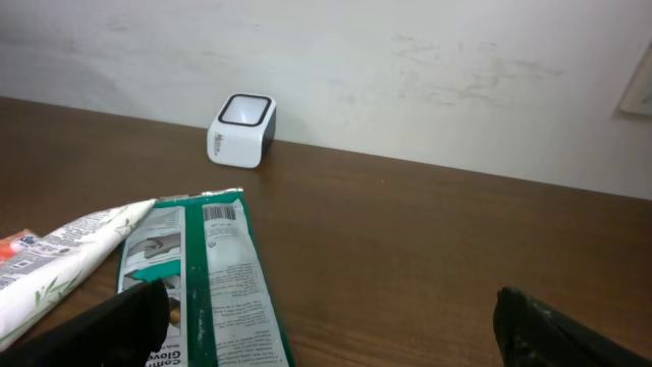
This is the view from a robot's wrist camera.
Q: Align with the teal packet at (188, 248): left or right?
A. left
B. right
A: A
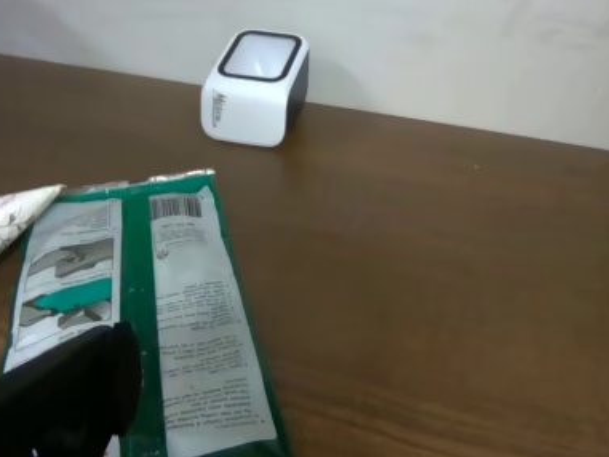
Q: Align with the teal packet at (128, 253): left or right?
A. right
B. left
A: B
